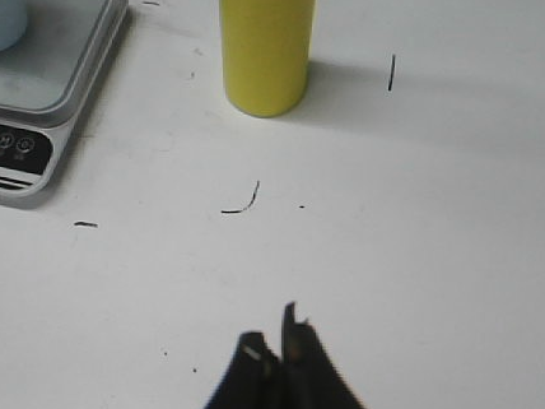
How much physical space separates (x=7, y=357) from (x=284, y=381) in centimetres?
33.2

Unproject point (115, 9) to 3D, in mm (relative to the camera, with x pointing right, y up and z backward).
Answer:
(-122, 151, -489)

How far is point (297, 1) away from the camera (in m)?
0.382

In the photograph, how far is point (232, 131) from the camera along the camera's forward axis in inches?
18.30

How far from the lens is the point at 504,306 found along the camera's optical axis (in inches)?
15.84

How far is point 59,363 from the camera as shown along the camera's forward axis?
37.5 cm

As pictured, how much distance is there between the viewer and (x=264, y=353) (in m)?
0.102

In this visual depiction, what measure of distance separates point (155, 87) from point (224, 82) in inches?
2.21

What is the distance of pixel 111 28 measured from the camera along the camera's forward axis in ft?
1.588

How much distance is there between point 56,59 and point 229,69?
12.4cm

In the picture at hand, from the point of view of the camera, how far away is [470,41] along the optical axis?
0.519m

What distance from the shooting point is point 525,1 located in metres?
0.543

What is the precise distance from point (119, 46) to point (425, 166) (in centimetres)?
25.8

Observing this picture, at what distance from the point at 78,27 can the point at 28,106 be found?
0.249ft

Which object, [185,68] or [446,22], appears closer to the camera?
[185,68]

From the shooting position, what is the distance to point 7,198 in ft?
1.403

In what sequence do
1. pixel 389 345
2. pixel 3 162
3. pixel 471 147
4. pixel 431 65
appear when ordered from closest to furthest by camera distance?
pixel 389 345, pixel 3 162, pixel 471 147, pixel 431 65

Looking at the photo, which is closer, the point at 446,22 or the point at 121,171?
the point at 121,171

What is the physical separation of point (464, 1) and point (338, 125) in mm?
176

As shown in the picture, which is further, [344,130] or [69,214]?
[344,130]

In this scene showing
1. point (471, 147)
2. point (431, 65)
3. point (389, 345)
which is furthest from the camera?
point (431, 65)

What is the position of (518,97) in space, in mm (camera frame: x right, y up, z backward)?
(191, 83, -490)

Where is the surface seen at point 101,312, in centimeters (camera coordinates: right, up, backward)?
(-10.7, -6.8, -39.2)
